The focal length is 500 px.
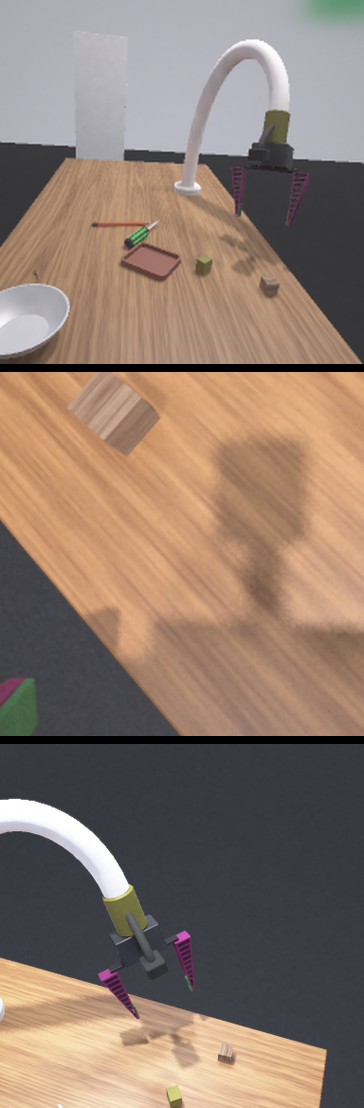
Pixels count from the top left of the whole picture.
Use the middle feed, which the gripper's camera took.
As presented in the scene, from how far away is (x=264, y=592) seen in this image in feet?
0.692

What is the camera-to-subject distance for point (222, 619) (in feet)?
0.706

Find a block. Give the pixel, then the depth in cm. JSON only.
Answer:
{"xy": [114, 411], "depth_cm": 21.3}

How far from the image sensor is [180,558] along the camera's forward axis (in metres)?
0.223

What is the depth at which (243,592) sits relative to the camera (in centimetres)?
21.3

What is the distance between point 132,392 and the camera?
21.1 cm

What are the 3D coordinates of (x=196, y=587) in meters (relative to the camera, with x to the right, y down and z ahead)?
(0.007, 0.014, 0.220)

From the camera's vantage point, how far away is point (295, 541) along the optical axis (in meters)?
0.209

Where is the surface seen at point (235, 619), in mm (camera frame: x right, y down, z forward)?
(24, 28, 213)

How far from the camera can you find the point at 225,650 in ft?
0.700

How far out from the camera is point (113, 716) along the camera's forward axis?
118.1 centimetres
